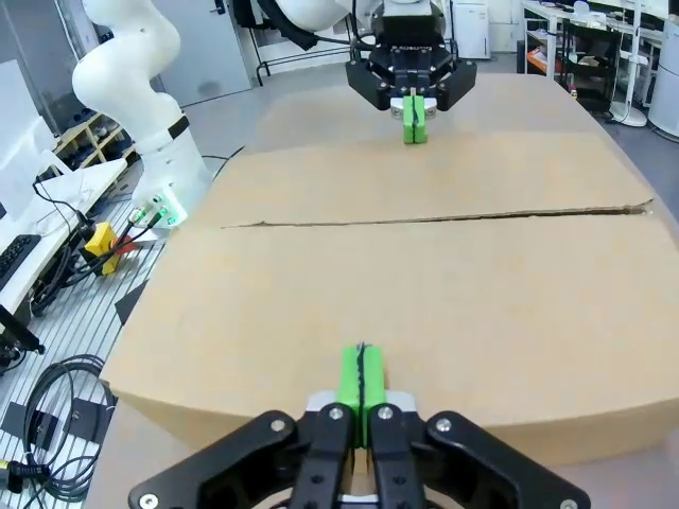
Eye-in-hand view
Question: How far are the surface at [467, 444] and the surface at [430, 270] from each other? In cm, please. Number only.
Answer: 11.8

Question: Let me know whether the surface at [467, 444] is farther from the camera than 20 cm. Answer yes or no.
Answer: no

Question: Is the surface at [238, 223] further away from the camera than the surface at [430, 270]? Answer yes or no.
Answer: yes

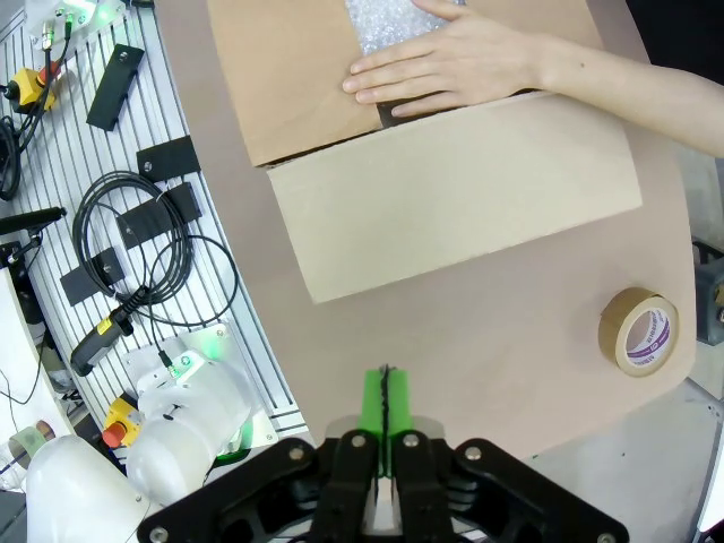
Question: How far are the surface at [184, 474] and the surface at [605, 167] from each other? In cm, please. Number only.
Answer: 57.4

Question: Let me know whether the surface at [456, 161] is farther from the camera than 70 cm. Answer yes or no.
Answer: no

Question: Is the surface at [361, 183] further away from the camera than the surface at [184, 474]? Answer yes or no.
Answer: no

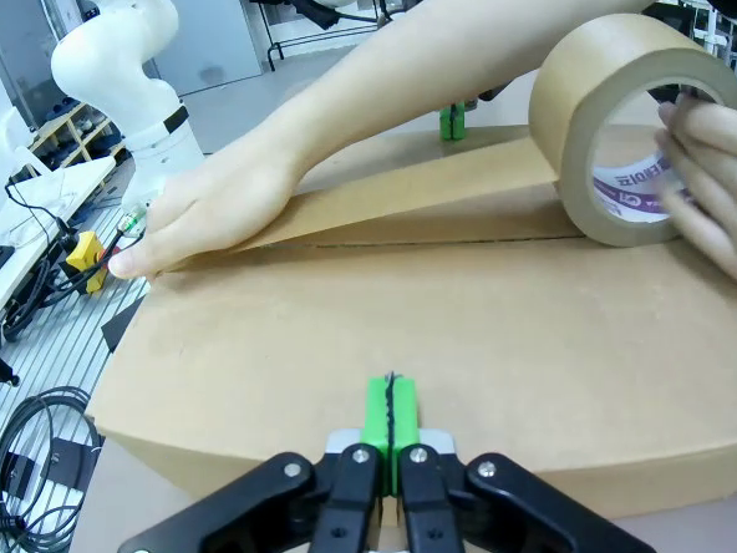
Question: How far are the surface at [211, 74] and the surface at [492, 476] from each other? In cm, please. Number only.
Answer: 410.2

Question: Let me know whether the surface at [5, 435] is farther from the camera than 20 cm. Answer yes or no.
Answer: yes

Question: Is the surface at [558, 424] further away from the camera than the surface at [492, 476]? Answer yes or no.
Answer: yes

